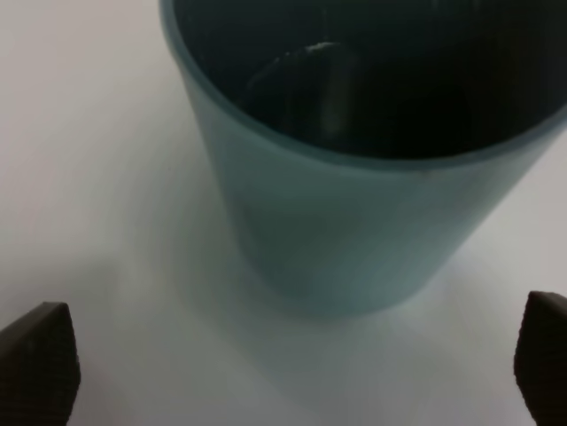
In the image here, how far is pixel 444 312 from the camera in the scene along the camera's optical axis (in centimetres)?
15.0

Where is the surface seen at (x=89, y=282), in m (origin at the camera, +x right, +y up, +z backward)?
(-0.055, -0.019, -0.155)

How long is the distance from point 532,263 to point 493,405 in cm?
4.3

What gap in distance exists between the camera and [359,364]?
0.14 m

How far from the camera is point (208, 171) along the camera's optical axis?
17.6 cm

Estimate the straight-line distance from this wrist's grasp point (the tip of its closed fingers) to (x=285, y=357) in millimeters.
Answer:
26

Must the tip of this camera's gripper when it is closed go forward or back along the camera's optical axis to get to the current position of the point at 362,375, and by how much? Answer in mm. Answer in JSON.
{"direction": "forward", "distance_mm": 22}

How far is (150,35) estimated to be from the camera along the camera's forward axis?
20.3 centimetres

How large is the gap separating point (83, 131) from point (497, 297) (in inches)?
5.56

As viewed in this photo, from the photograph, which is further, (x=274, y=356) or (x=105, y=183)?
(x=105, y=183)

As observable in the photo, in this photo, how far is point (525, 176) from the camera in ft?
0.56

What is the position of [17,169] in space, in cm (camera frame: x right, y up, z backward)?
(-8.6, 1.5, -17.5)

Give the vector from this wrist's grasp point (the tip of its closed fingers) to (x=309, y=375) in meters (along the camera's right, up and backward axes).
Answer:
(0.003, -0.012, -0.022)

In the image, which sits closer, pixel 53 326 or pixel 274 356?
pixel 53 326

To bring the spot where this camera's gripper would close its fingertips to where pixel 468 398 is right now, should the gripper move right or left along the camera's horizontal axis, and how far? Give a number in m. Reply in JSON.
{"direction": "right", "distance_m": 0.044}

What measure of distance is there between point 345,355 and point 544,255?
0.07 m

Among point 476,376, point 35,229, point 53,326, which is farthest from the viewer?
point 35,229

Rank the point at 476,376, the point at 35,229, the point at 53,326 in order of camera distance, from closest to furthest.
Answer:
the point at 53,326
the point at 476,376
the point at 35,229

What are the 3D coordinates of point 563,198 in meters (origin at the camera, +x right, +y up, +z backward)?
(0.087, 0.006, -0.167)

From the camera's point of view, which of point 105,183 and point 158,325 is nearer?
point 158,325

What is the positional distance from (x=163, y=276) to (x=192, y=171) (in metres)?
0.04

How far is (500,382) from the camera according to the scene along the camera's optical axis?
0.465 ft

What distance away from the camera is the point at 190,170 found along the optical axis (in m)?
0.17

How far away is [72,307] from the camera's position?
152 millimetres

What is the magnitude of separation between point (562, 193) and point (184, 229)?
0.12 metres

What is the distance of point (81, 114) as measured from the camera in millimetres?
186

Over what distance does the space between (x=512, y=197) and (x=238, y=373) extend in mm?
98
